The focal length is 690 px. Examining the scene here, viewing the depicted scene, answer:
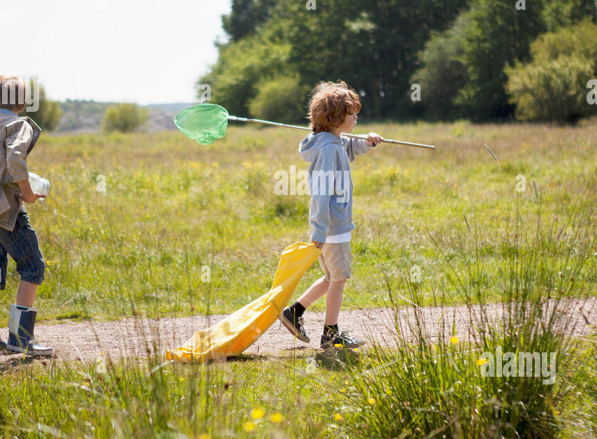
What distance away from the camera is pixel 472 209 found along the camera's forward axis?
11.6 metres

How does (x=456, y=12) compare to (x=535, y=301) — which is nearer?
(x=535, y=301)

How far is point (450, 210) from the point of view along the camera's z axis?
1213 cm

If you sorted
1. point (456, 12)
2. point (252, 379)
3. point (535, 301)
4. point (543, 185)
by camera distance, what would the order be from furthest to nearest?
point (456, 12)
point (543, 185)
point (252, 379)
point (535, 301)

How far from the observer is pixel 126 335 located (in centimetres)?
640

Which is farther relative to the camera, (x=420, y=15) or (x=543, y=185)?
(x=420, y=15)

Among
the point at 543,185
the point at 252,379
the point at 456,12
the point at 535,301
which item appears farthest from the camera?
the point at 456,12

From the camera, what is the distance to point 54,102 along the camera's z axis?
246ft

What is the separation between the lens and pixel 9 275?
8525 millimetres

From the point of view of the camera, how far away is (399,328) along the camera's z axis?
4257 millimetres

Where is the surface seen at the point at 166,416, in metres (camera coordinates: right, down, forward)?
(-0.68, 1.01, 3.59)

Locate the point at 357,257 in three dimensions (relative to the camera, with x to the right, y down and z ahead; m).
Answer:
(0.80, 0.51, 9.33)

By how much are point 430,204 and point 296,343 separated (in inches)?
292

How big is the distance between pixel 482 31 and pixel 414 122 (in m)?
8.67

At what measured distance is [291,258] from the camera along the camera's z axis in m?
5.83

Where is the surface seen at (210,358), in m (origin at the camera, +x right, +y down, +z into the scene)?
(-0.66, 1.04, 5.22)

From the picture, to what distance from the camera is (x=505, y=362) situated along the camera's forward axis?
158 inches

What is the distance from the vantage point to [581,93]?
34.1 m

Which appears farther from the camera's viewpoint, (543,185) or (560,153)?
(560,153)

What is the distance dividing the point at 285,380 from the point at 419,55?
59295 mm

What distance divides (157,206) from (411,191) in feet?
17.1

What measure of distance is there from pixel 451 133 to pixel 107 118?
5486 centimetres

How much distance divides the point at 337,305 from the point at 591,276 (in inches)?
142
